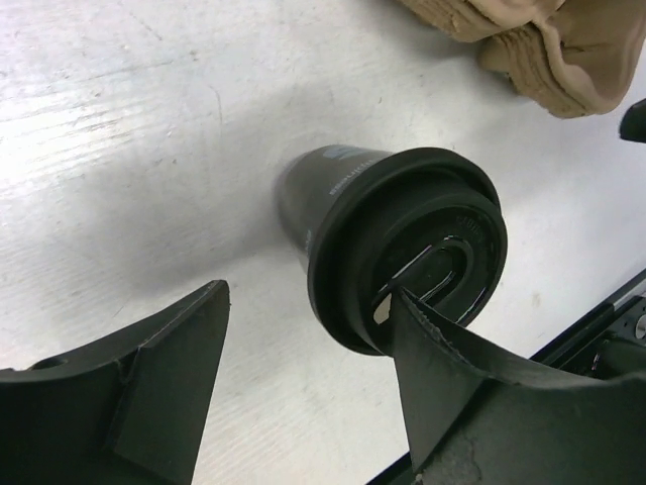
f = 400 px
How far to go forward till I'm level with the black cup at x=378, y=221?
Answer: Something like 1.1 centimetres.
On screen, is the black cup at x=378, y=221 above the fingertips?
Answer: Yes.
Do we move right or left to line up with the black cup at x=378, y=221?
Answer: Right, judging by the image.
